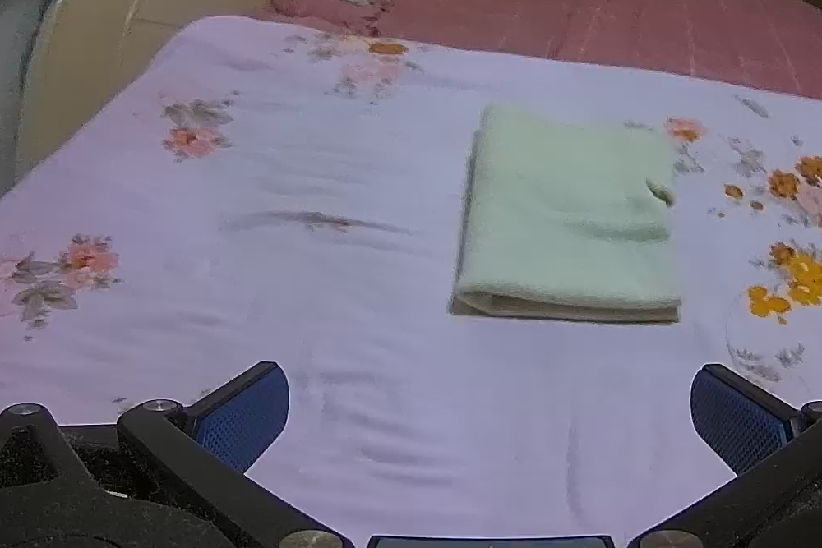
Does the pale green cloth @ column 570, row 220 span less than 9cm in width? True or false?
False
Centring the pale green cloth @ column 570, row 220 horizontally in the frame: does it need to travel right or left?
Left
